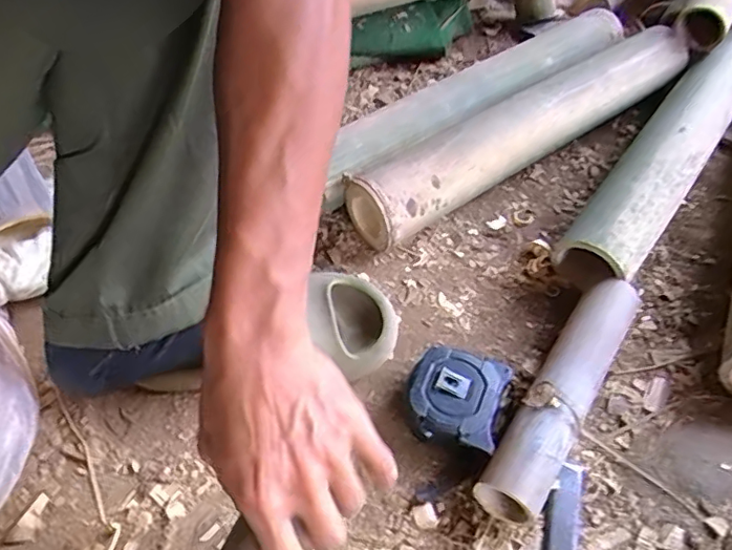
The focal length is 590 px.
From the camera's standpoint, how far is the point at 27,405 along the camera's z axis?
0.469 m

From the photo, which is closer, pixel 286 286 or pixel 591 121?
pixel 286 286

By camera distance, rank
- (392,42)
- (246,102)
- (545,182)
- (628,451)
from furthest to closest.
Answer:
(392,42) → (545,182) → (628,451) → (246,102)

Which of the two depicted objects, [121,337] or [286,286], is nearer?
[286,286]

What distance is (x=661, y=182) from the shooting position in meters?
0.609

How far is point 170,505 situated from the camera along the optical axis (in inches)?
17.98

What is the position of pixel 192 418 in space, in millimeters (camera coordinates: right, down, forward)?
(-147, 122, 499)

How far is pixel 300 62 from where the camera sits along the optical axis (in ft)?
0.926

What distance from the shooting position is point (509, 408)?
51.4 cm

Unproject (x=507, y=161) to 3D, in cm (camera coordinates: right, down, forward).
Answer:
(15.4, -12.4, 64.1)

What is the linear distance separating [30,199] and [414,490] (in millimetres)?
442

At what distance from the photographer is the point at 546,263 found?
610 millimetres

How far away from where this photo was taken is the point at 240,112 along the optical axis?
0.292 m

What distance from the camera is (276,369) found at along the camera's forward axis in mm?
306

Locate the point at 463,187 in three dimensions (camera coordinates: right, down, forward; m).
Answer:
(0.103, -0.093, 0.623)

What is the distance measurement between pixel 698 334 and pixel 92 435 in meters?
0.567

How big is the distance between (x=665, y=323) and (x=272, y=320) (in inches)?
17.68

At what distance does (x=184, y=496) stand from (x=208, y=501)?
1.9 cm

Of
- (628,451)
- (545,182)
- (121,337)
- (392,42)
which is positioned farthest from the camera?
(392,42)

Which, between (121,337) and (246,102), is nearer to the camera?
(246,102)

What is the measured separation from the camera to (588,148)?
74.0 centimetres

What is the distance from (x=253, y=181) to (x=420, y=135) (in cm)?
39.5

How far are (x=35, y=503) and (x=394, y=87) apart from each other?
634mm
